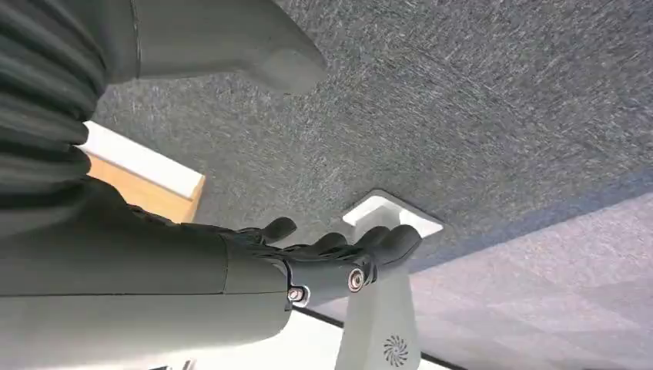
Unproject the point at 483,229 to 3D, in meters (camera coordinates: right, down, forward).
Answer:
(0.513, 0.137, 1.085)

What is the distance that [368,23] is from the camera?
65.6cm

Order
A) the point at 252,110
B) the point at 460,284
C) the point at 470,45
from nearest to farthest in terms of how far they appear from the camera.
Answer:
the point at 470,45 < the point at 252,110 < the point at 460,284

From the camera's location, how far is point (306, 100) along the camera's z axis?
854mm

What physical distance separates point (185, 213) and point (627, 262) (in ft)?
4.847

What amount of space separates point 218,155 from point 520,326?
161.0 centimetres

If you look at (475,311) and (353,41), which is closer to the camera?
(353,41)

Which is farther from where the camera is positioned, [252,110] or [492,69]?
[252,110]

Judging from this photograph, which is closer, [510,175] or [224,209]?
[510,175]

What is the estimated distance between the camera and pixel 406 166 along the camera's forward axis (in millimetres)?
953

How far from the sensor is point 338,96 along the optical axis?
817 mm

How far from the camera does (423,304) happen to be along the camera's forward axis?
1714 mm

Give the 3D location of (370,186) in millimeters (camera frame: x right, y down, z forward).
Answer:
(137, -4, 1065)

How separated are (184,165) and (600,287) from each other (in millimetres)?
1581

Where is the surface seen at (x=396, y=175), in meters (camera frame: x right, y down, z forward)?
(0.205, -0.036, 0.992)

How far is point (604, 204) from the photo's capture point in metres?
0.868

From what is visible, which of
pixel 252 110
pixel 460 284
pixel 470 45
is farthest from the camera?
pixel 460 284

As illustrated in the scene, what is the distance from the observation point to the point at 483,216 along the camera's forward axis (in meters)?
1.034

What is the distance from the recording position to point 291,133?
969mm

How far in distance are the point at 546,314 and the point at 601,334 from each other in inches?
10.63

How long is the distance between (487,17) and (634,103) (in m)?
0.349

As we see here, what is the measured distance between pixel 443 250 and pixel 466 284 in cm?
27.7

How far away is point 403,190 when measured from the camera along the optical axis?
1.039 metres
